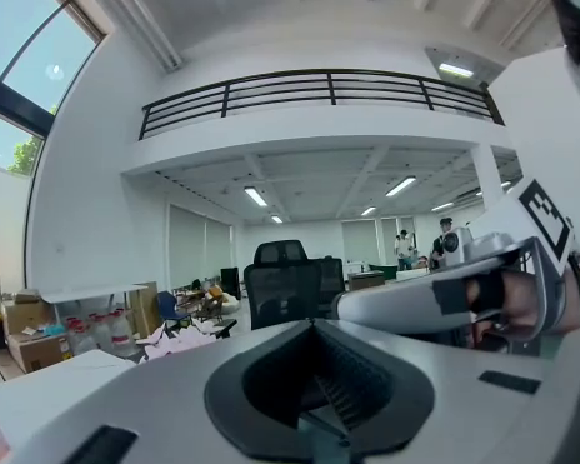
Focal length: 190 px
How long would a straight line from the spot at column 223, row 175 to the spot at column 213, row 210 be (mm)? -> 1965 mm.
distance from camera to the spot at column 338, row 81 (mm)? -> 2168 mm.
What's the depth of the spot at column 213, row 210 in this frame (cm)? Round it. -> 495 cm.
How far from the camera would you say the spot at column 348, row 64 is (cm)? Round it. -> 223 cm.
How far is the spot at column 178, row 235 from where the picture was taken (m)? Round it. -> 3.61 m.
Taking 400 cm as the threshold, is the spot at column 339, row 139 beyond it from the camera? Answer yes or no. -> No.
